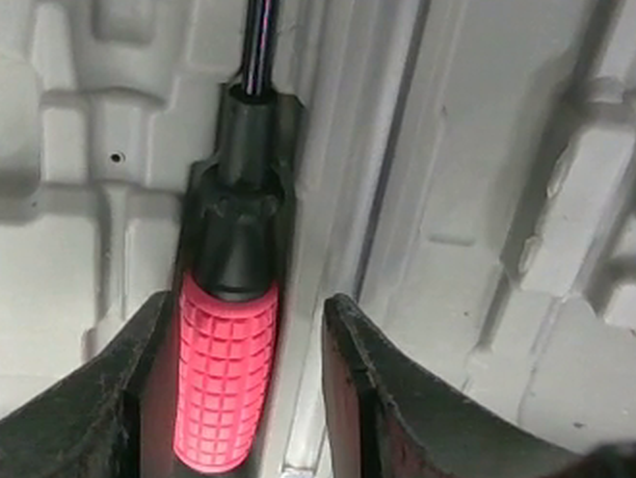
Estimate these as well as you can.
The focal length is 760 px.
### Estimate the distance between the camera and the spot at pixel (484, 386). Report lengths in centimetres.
19.7

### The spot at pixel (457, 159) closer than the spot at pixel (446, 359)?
Yes.

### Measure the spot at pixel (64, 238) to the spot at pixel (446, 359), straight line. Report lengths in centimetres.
9.9

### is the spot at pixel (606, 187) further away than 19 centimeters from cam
No.

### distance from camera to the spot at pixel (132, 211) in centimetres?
14.7

